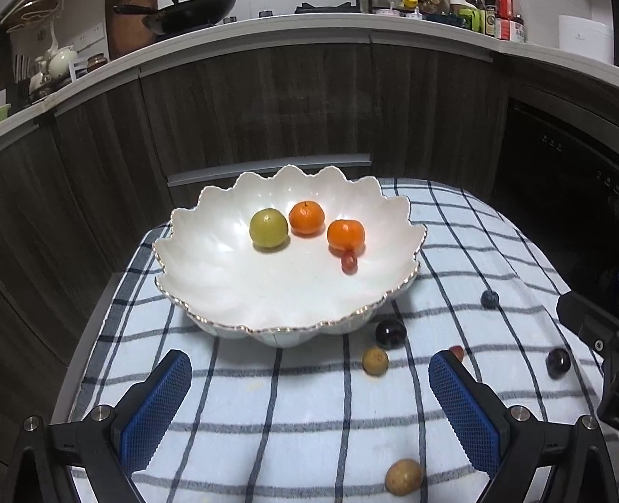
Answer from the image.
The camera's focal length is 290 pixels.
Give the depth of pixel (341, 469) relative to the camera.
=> Approximately 6.5in.
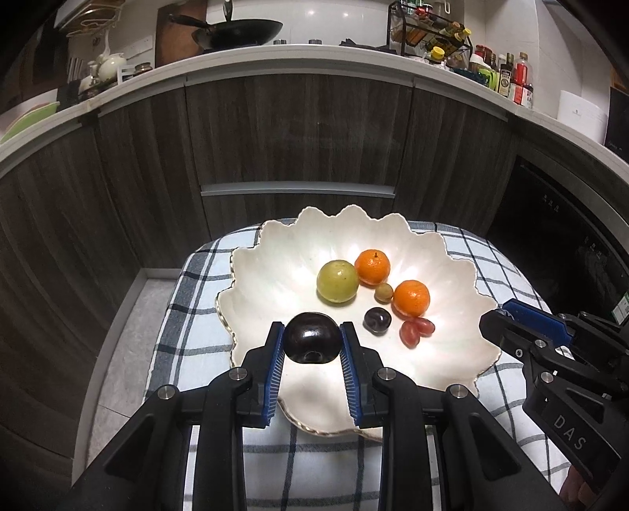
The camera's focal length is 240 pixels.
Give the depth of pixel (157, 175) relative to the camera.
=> Approximately 23.6in.
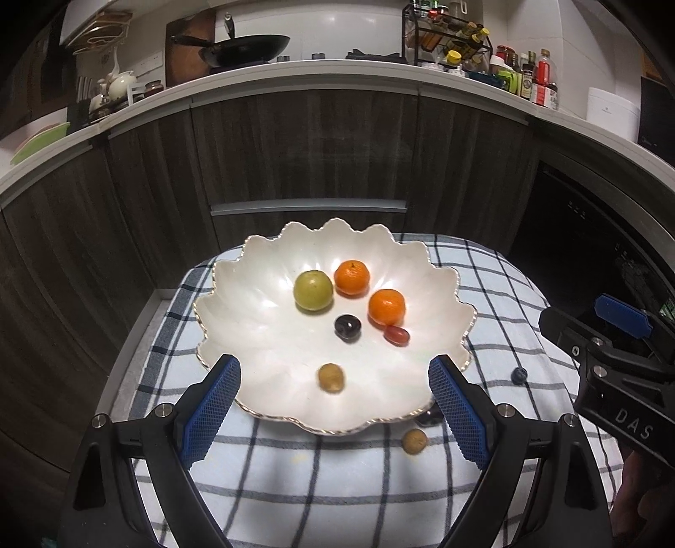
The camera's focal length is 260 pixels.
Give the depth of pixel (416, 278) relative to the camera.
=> Approximately 12.6in.
